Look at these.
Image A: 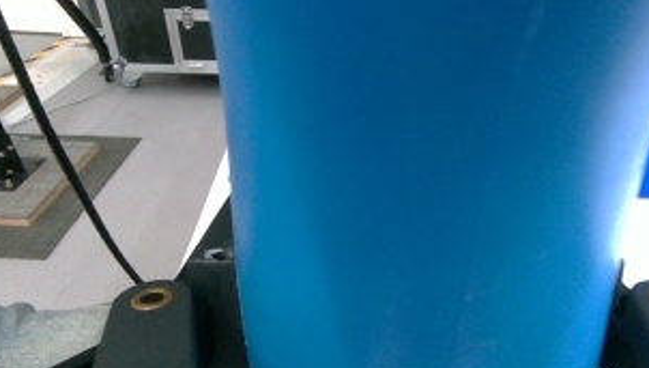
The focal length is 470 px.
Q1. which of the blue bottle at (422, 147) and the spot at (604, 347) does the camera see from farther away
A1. The spot at (604, 347).

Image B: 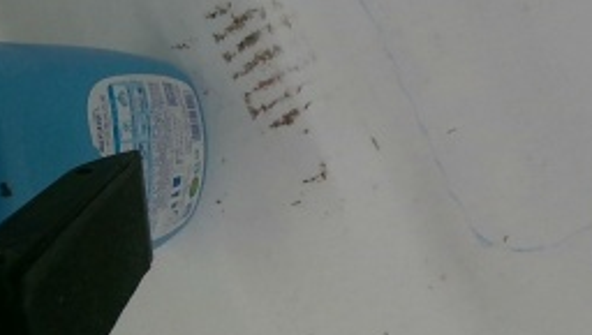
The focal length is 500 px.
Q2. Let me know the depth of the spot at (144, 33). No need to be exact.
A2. About 27 centimetres.

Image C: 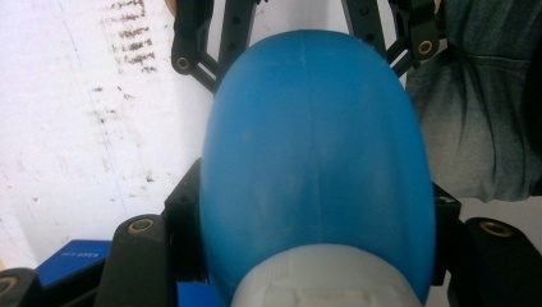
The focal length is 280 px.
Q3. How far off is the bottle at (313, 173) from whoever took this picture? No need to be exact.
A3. About 7 centimetres.

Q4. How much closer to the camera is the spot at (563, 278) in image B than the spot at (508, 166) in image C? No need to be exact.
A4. 9 centimetres.

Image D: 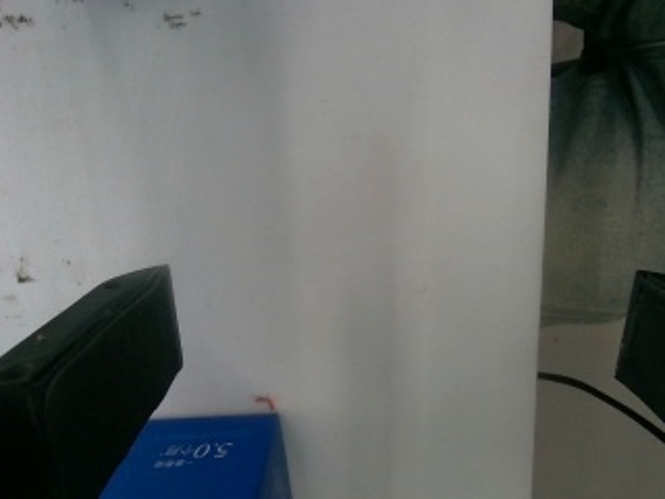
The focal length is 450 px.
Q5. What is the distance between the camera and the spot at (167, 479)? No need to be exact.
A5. About 20 centimetres.

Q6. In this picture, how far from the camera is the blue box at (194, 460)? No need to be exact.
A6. About 21 centimetres.

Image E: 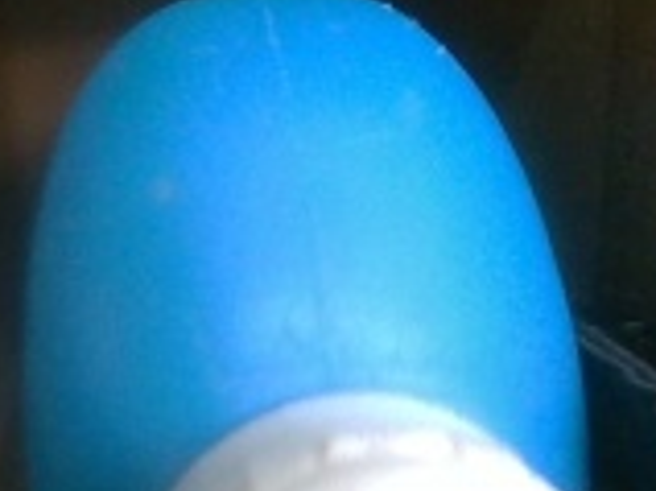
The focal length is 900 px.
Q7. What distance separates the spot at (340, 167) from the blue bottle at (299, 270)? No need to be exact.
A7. About 1 centimetre.

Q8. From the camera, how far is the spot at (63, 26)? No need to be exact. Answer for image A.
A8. About 255 centimetres.

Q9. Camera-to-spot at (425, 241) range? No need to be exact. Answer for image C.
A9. About 7 centimetres.

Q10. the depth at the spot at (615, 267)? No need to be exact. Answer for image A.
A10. About 6 centimetres.

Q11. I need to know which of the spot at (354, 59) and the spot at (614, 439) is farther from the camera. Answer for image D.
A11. The spot at (614, 439).

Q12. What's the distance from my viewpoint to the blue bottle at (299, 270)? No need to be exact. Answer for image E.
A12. About 7 centimetres.

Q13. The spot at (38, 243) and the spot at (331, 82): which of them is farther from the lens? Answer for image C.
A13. The spot at (38, 243).

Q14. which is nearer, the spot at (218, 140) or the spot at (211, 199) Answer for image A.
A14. The spot at (211, 199).

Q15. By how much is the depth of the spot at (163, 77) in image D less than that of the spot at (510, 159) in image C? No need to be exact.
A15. 13 centimetres.

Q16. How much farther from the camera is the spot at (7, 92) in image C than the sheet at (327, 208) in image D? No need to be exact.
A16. 7 centimetres.

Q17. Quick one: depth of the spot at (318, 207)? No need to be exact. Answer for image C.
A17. About 6 centimetres.

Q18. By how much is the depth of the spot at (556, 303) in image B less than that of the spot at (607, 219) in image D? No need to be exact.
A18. 5 centimetres.

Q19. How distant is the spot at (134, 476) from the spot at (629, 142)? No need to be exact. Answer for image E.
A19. About 6 centimetres.

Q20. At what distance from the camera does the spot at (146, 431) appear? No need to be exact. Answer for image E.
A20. About 7 centimetres.

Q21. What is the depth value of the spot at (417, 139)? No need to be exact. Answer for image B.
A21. About 26 centimetres.

